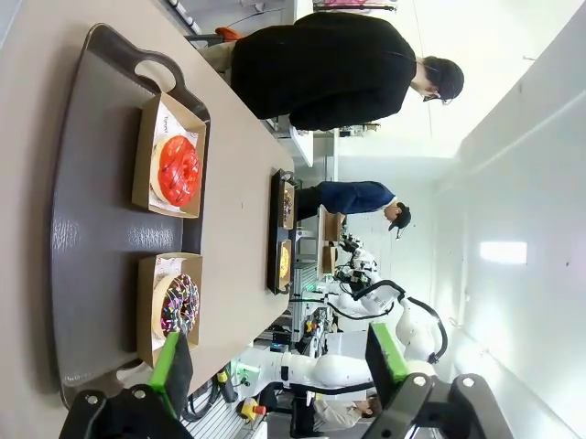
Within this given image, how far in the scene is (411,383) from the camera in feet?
0.33

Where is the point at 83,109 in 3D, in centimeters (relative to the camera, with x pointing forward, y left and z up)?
(28.2, 20.8, 12.0)

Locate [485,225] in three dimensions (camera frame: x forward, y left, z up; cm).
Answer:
(325.3, -221.4, 0.7)

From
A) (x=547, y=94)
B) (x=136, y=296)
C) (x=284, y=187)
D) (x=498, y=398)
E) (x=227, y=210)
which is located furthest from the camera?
(x=498, y=398)

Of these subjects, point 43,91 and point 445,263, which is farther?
point 445,263

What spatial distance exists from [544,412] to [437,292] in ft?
10.64

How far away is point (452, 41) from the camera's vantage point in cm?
333.3

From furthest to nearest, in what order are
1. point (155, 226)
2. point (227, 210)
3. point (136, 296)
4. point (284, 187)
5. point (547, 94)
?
point (547, 94)
point (284, 187)
point (227, 210)
point (155, 226)
point (136, 296)

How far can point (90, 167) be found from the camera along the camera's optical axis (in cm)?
30.1

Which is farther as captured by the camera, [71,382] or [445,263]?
[445,263]

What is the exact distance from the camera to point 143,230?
0.40 meters

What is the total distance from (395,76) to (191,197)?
78.4 cm

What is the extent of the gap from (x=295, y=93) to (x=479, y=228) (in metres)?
3.32

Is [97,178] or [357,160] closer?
[97,178]

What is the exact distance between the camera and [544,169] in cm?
202.2

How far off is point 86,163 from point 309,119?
860 millimetres

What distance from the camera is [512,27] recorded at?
110.37 inches

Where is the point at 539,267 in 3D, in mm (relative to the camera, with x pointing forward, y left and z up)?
(2089, -2007, -330)

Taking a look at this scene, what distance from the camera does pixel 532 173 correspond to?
2219 millimetres

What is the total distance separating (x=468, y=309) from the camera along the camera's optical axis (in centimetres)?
357.5

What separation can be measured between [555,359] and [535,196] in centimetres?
131.5

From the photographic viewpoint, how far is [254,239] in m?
0.88

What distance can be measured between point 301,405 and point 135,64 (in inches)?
126.80
